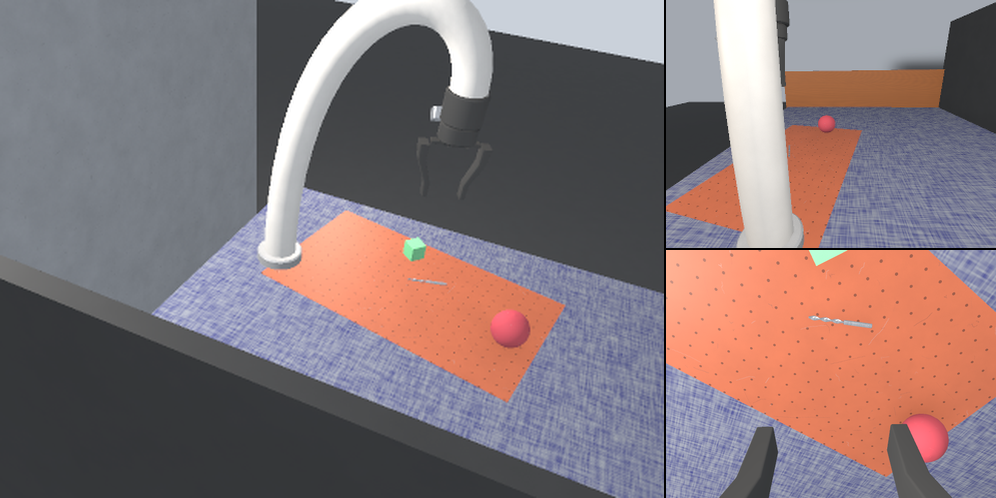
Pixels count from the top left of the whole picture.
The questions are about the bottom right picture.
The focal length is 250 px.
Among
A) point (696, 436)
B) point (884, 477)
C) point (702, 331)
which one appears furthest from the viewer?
point (884, 477)

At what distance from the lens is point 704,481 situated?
485 millimetres

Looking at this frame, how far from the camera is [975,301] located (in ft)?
0.949

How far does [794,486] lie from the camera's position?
1.597ft

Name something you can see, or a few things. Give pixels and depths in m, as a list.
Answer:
- ball [928,436]: 0.328 m

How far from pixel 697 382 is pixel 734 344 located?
0.089m

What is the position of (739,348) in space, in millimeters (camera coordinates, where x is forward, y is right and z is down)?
(330, -118, -33)

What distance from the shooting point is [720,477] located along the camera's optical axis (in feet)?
1.568

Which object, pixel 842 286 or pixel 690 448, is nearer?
pixel 842 286

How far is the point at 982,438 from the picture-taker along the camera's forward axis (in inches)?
15.90

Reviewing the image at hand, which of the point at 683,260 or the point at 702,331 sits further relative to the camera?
the point at 702,331

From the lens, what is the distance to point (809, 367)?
343mm

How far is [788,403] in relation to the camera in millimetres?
377

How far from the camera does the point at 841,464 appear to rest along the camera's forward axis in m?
0.448

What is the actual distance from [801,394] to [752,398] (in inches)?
2.89

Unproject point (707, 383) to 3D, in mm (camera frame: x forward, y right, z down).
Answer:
(362, -175, 14)

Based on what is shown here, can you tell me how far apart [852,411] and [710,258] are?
0.264m

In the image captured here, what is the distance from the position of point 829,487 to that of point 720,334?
0.341 meters
